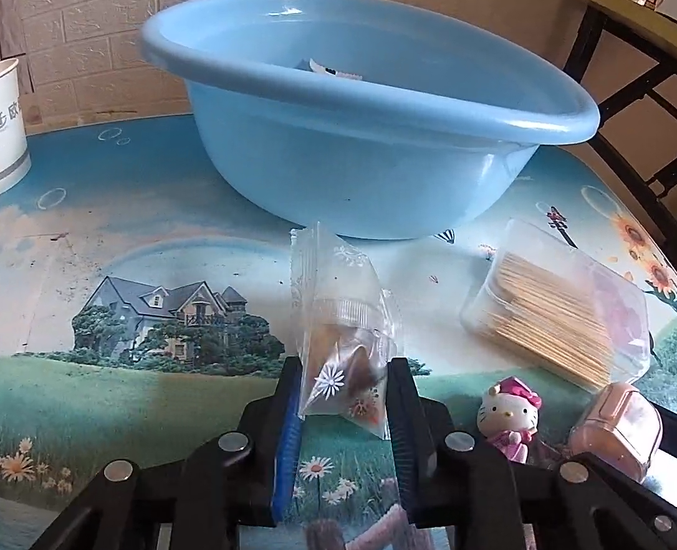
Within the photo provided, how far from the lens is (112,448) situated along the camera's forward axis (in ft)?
0.36

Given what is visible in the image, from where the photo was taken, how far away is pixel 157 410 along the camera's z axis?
0.12 metres

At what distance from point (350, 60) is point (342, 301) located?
9.89 inches

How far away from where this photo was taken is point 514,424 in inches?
4.62

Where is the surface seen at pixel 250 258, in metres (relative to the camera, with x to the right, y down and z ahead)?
(-0.042, -0.008, 0.179)

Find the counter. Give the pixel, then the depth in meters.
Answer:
(37, 285), 0.148 meters

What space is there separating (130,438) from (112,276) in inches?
3.18

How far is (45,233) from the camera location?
17.1cm

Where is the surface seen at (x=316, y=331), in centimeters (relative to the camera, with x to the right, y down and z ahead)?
(-0.7, 1.7, 11.3)

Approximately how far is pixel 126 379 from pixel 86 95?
0.73 m

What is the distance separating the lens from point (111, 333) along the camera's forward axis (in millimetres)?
140

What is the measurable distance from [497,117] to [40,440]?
0.641 ft

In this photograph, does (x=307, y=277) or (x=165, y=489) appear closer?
(x=165, y=489)

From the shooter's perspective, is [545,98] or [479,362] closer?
[479,362]

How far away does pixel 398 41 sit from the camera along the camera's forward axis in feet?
0.90

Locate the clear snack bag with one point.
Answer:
[342, 341]

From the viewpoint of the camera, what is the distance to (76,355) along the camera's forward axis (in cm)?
13.0

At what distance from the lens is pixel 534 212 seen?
0.803 feet

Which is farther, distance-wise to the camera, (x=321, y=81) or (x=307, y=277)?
(x=307, y=277)
